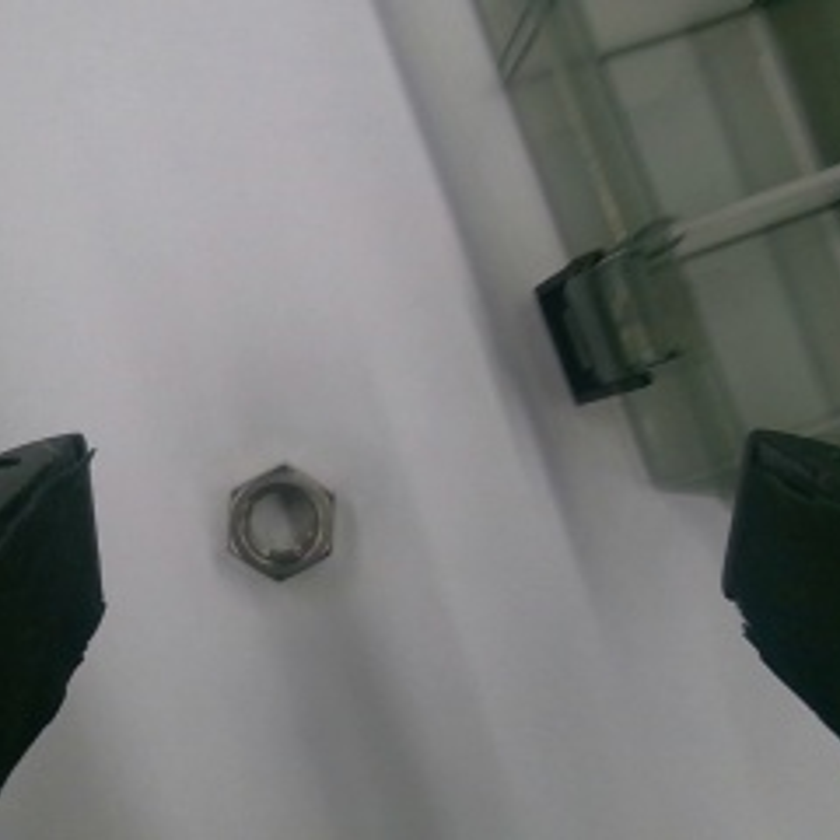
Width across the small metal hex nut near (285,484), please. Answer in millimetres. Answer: 21
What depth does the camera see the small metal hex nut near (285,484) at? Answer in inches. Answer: 6.0
